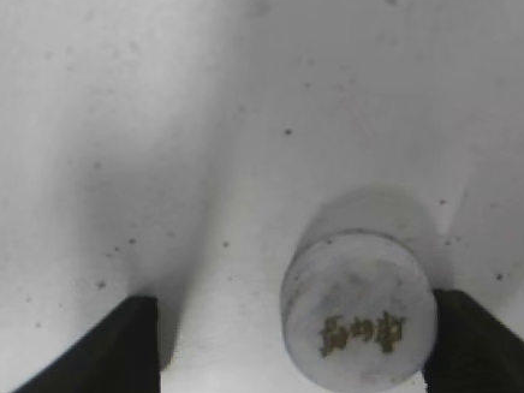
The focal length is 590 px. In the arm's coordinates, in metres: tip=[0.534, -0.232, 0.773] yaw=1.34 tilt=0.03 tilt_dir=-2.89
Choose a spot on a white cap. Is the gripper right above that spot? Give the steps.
White cap: pixel (358, 314)
Spot straight below the gripper: (295, 337)
Error right in the picture: about 0.011 m
Error up in the picture: about 0.013 m
Picture right, in the arm's axes = (cos(yaw), sin(yaw)) = (cos(1.34), sin(1.34)) = (0.229, 0.973)
Picture up, in the arm's axes = (-sin(yaw), cos(yaw)) = (-0.973, 0.229)
Move = error right * picture right + error up * picture up = 0.011 * (0.229, 0.973) + 0.013 * (-0.973, 0.229) = (-0.010, 0.014) m
New position = tip + move = (0.534, -0.232) + (-0.010, 0.014) = (0.524, -0.218) m
Distance to move = sqrt((-0.010)^2 + 0.014^2) = 0.017 m
Lined up (within 0.02 m)? 0.017 < 0.02, so yes
